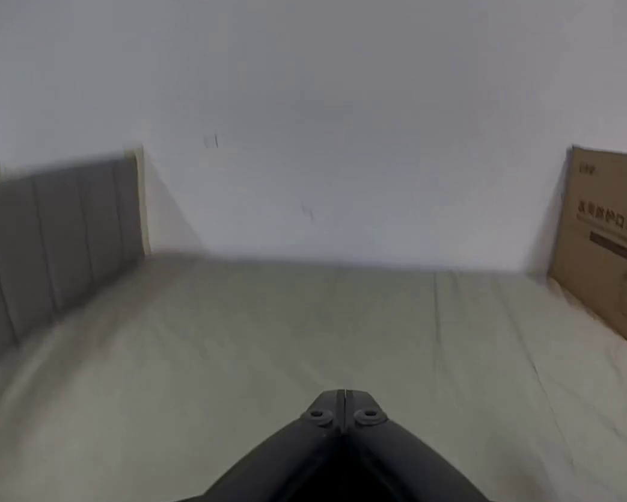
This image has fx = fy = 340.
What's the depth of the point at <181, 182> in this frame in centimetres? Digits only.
112.2
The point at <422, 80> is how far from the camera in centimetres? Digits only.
96.1
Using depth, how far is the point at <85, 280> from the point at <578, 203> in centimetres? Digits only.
156.9
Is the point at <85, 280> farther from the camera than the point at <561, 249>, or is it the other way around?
point at <561, 249>
